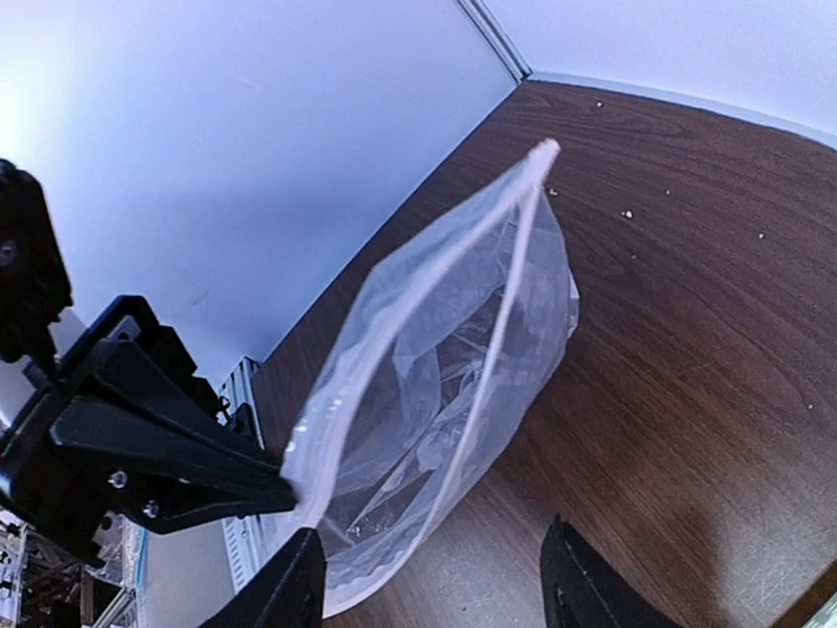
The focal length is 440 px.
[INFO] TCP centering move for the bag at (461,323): 0.7 cm to the right, 4.2 cm up
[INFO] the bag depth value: 10.6 cm
